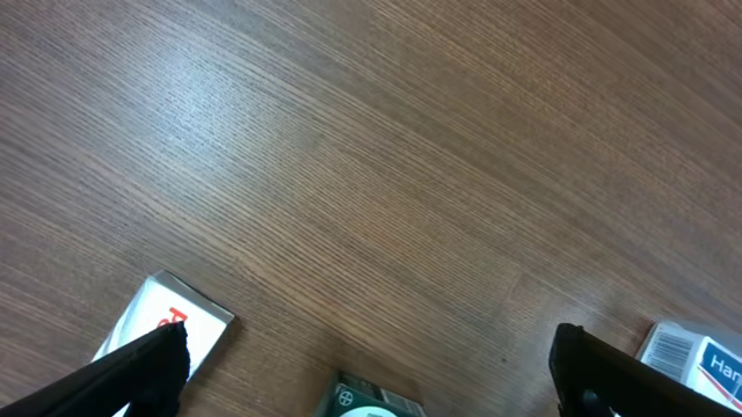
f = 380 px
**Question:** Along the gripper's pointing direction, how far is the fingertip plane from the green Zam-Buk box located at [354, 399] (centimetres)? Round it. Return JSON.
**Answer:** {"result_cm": 7}

